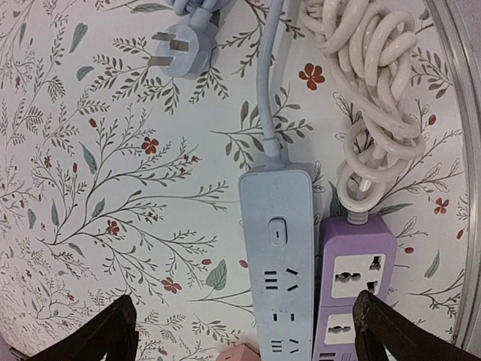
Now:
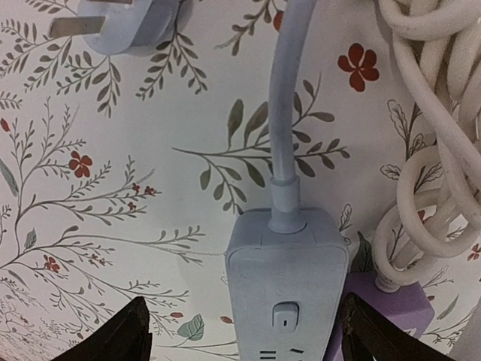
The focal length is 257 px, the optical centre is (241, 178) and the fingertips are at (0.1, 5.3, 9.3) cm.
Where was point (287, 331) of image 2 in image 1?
[280, 244]
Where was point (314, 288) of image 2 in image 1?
[293, 205]
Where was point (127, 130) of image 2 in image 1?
[182, 122]
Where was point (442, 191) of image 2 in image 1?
[374, 142]
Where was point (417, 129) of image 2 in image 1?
[356, 108]
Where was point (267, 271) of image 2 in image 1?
[262, 191]
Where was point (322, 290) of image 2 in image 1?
[298, 207]
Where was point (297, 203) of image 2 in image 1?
[278, 152]
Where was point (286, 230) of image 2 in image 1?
[272, 167]
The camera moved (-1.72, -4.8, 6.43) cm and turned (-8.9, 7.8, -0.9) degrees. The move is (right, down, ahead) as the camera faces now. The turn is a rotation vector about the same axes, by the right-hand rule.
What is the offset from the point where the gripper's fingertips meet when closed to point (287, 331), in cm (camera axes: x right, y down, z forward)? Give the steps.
Same point in image 1: (280, 244)
Lens distortion: too large to triangulate
Estimated depth ~ 9.5 cm
Right of the camera ~ 1.9 cm
Down from the camera ~ 6.5 cm
From the fingertips = (right, down, depth) - fingertips = (1.9, 6.5, 9.5) - (0.1, 5.3, 9.3) = (1.8, 1.2, 0.2) cm
Is that point where the fingertips would close? maybe
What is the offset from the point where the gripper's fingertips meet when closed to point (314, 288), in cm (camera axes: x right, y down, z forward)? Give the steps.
Same point in image 1: (293, 205)
Lens distortion: large, but it has little effect on this depth
Without the rotation = (293, 205) rotated by (8.9, -7.8, 0.9) degrees = (257, 165)
Parallax in y = 165 - 288 = -123 px
Pixels from centre = 165 - 178 = -13 px
Depth = (focal length * move down - pixels from centre * move ahead) / parallax = (257 * (-4.8) - (-13) * 6.43) / (-123) = (-1233.6 - (-83.59)) / (-123) = -1150.01 / (-123) = 9.3 cm
Right of the camera ~ 2.9 cm
Down from the camera ~ 4.4 cm
From the fingertips = (right, down, depth) - fingertips = (2.9, 4.4, 9.3) - (0.1, 5.3, 9.3) = (2.8, -0.9, 0.0) cm
Is that point where the fingertips would close? maybe
